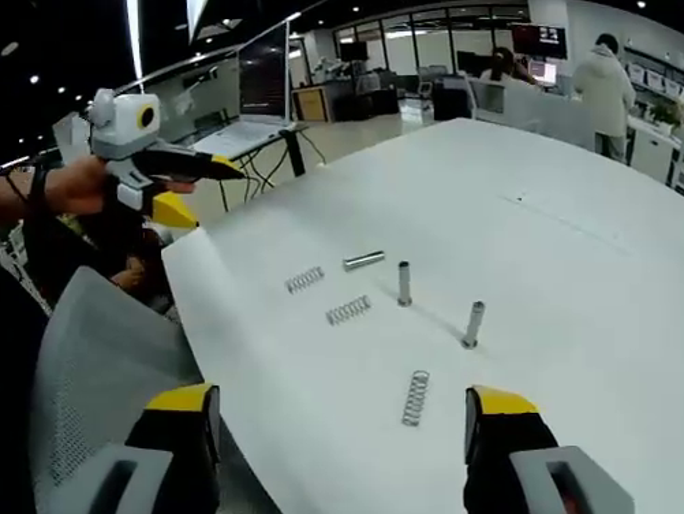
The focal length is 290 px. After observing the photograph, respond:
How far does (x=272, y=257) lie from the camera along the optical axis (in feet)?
1.490

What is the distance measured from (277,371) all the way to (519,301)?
29.1 centimetres

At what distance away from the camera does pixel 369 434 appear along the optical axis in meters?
0.217

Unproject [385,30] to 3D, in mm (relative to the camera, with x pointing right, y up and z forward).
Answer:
(895, 4532, 4448)

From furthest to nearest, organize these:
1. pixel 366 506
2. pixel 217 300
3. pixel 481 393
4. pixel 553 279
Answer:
pixel 217 300
pixel 553 279
pixel 366 506
pixel 481 393

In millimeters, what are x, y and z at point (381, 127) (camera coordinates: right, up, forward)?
(596, 1930, 4000)

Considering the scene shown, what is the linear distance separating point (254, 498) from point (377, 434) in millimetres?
131

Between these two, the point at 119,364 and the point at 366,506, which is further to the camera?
the point at 119,364

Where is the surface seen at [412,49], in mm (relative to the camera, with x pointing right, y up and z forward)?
(1433, 4145, 4585)

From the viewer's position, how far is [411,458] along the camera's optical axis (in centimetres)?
19.2

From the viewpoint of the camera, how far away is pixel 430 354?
27.2cm

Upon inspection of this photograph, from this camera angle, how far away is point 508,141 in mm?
775

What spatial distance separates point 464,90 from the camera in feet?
12.301

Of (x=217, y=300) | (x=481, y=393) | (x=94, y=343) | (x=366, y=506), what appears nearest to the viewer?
(x=481, y=393)

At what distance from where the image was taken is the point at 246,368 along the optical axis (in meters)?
0.292

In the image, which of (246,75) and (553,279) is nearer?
(553,279)

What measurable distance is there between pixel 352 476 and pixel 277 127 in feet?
2.060

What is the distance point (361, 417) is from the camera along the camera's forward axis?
231mm

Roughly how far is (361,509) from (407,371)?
0.460 feet

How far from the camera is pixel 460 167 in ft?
2.076

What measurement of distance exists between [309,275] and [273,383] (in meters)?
0.169

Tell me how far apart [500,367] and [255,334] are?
0.909 ft

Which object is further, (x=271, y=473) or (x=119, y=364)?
(x=119, y=364)
